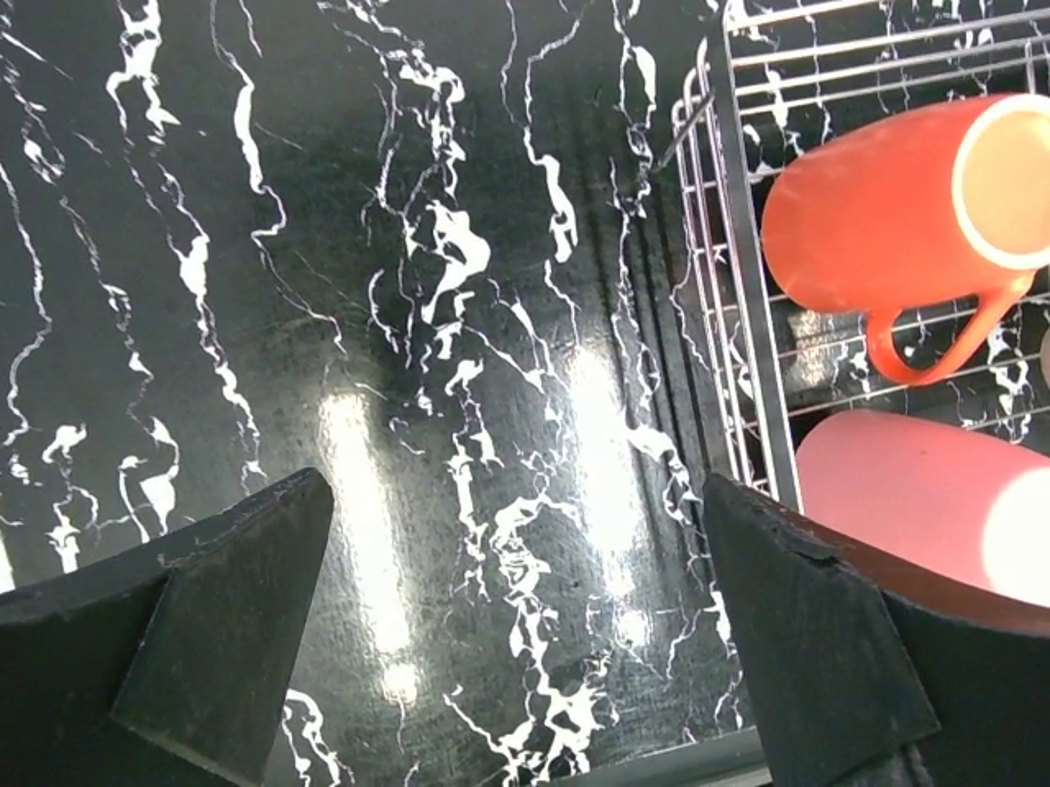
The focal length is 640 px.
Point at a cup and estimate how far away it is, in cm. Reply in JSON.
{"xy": [921, 209], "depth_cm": 22.1}
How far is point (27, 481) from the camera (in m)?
0.30
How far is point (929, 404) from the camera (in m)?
0.36
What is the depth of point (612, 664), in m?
0.35
